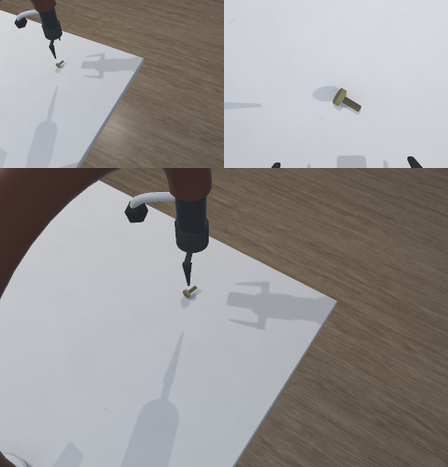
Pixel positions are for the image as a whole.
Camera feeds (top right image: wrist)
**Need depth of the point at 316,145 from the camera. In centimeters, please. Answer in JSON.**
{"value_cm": 22.6}

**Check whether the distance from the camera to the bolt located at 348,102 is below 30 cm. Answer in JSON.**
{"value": true}

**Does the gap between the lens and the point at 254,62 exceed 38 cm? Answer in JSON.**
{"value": false}

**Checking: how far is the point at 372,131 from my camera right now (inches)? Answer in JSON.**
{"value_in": 8.7}

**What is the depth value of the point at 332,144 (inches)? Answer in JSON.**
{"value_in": 8.9}

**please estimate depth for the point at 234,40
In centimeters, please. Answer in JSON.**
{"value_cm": 18.7}

